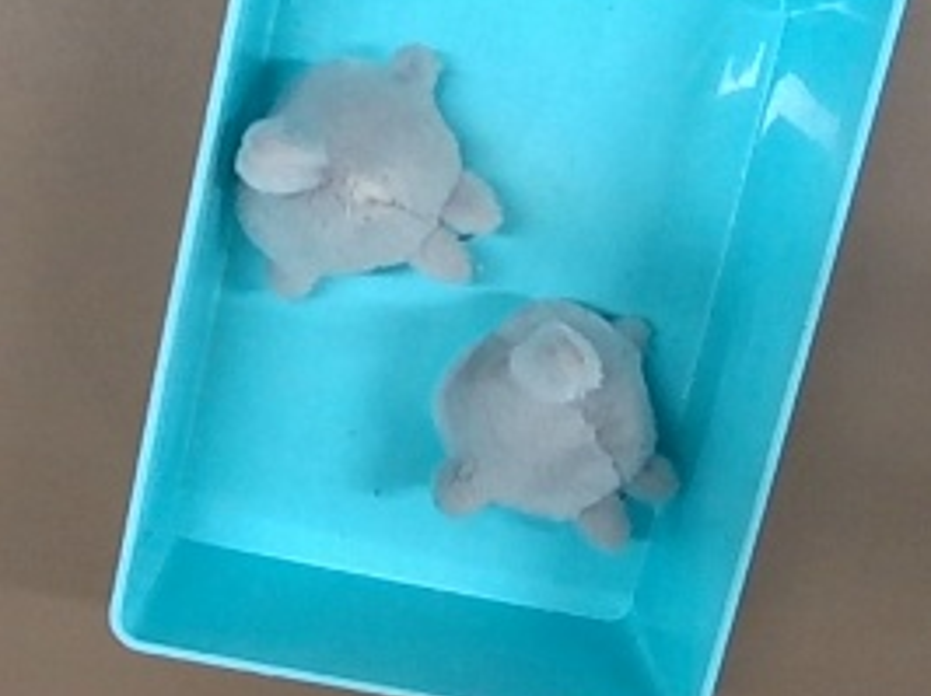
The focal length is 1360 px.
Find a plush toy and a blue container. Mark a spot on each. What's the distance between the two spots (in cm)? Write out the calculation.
Plush toy: at (355, 183), depth ≈ 53.0 cm
Blue container: at (663, 71), depth ≈ 60.3 cm
Difference in the image plane ≈ 14.6 cm
Depth difference = 60.3 − 53.0 = 7.3 cm
Distance = √(difference in the image plane² + depth difference²) = √(14.6² + 7.3²) = 16.3 cm
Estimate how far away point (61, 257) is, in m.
0.604
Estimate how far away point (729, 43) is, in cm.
60.3
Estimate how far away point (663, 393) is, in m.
0.629
